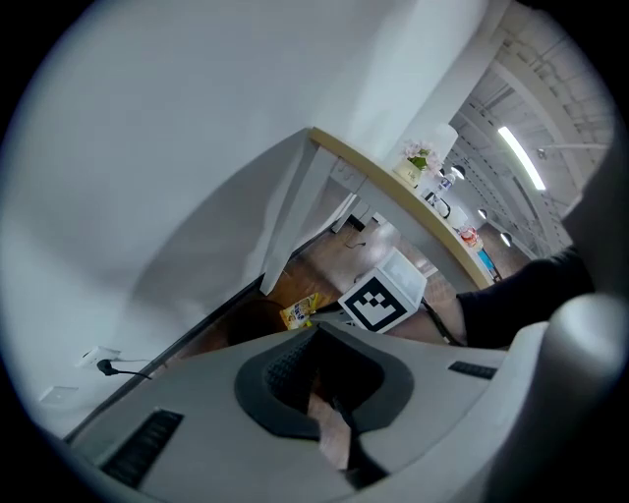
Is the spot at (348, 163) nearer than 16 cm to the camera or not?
No
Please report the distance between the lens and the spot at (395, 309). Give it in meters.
0.135 m
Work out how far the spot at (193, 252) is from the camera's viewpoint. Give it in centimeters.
24.3 cm
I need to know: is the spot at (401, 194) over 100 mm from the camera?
Yes
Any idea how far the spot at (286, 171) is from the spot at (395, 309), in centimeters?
34.3 cm
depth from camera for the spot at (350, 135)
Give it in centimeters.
40.7 cm
